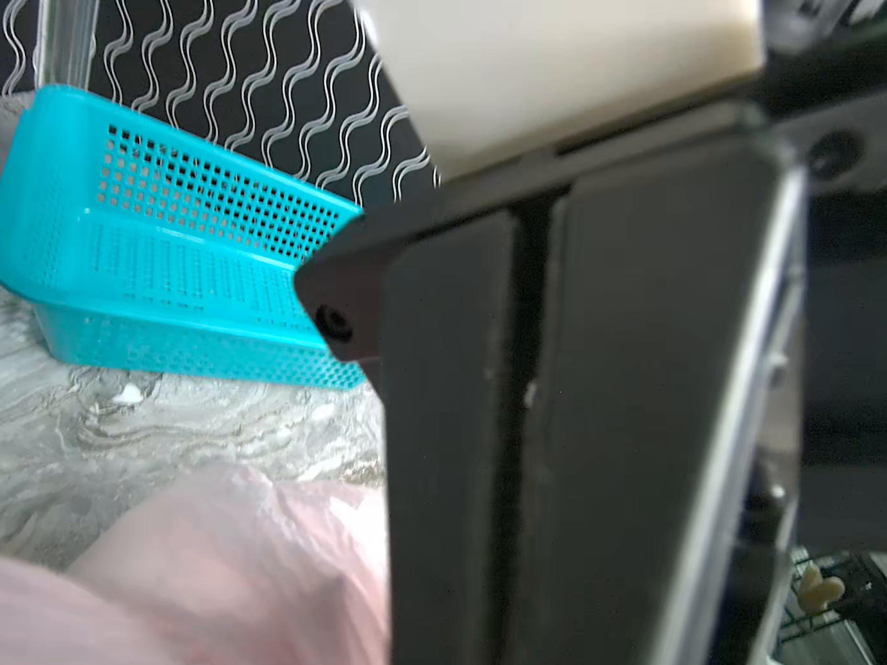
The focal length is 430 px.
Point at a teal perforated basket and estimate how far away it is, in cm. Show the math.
Pixel: (153, 237)
Opposite edges: (169, 372), (192, 136)
Size in the image = sqrt((192 - 169)^2 + (372 - 136)^2) = 237 px
Actual size: about 24.2 cm
Distance = focal length * actual size / size in the image = 430 * 24.2 / 237 = 43.9 cm
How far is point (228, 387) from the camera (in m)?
0.429
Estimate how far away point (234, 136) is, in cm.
57.0
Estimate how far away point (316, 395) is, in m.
0.491
